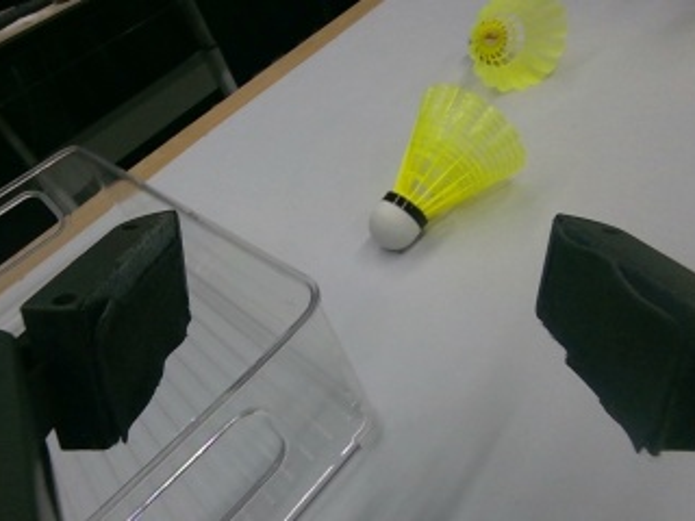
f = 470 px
Which one is closer to the lens, the point at (274, 46) or the point at (35, 68), in this image?
The point at (35, 68)
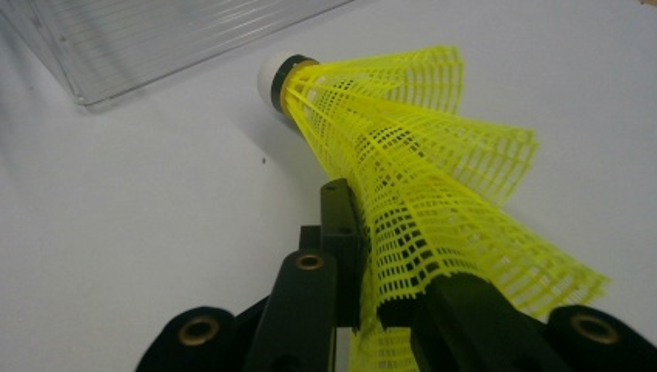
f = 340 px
Which one is closer to the lens, the point at (53, 118) or the point at (45, 267), in this image?
The point at (45, 267)
